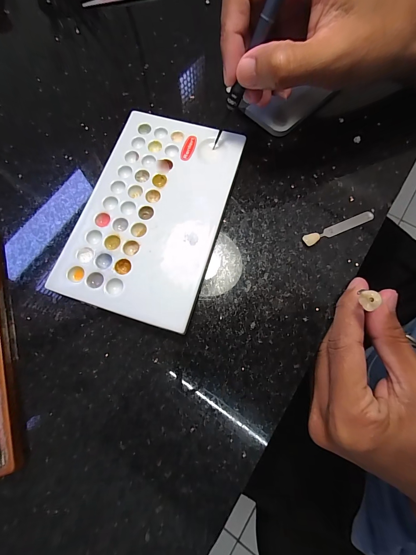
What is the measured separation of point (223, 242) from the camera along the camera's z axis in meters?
0.186

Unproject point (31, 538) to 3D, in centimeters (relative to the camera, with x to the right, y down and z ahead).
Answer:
(-9.0, 13.3, 13.5)

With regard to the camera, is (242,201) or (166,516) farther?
(242,201)

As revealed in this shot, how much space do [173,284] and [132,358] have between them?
5.2 cm

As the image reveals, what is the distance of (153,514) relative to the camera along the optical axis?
0.459 ft

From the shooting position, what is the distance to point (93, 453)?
0.484 ft

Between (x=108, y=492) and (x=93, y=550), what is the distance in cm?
2.4

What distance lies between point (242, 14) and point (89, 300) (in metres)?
0.182

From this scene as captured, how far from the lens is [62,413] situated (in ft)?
0.504

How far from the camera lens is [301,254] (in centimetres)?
18.3

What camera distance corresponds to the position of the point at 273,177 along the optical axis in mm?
202

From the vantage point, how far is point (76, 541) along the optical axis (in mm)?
135

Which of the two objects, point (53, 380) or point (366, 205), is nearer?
point (53, 380)

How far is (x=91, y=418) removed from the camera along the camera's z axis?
0.153 m

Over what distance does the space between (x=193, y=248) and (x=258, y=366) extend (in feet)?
0.276

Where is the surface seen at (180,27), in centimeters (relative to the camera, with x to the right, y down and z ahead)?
(-2.6, -24.3, 25.1)

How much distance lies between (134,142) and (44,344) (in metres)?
0.156

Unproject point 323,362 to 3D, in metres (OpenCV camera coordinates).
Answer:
(0.072, 0.052, 0.167)

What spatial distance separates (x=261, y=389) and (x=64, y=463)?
4.63 inches

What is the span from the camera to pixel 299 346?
0.165 metres
